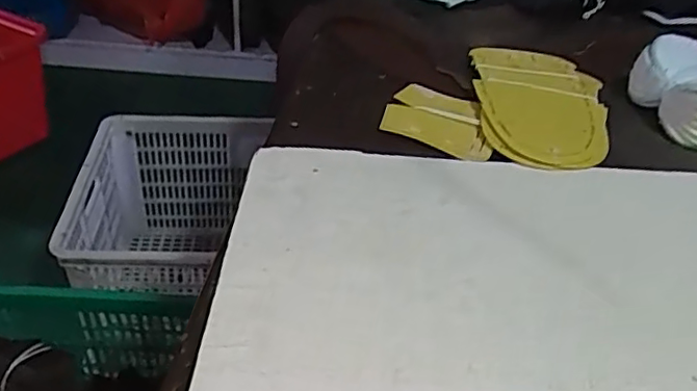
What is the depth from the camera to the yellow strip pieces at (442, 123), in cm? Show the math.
Opposite edges: (383, 113), (492, 150)
Physical span parallel to the image plane ≈ 8.6 cm
Apparent span = √((492 - 383)² + (150 - 113)²) = 115 px
Focal length ≈ 640 px
Distance = focal length · physical span / apparent span = 640 · 8.6 / 115 = 47.9 cm
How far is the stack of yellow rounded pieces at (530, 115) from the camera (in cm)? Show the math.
Opposite edges: (480, 108), (607, 108)
Physical span parallel to the image plane ≈ 10.1 cm
Apparent span = 607 - 480 = 127 px
Distance = focal length · physical span / apparent span = 640 · 10.1 / 127 = 50.9 cm
